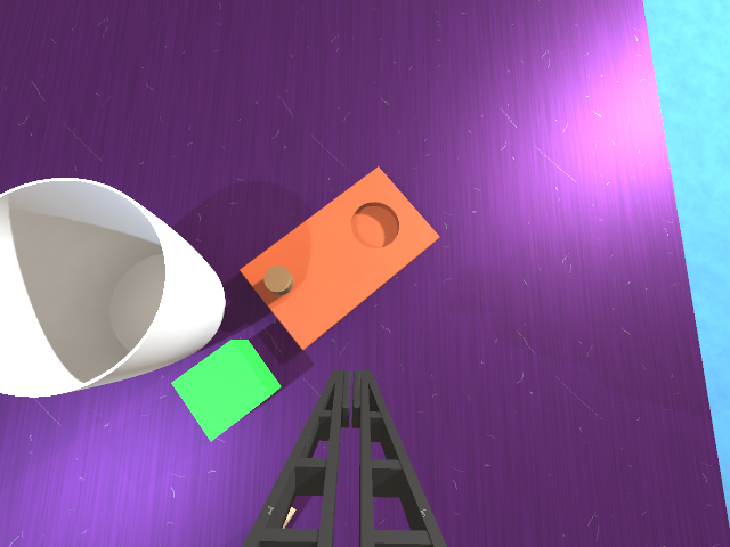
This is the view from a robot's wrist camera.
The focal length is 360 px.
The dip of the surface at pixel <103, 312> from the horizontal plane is 82°.
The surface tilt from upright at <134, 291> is 90°.
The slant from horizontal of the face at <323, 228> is 0°.
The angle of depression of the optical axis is 78°.
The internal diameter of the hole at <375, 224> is 3 centimeters.
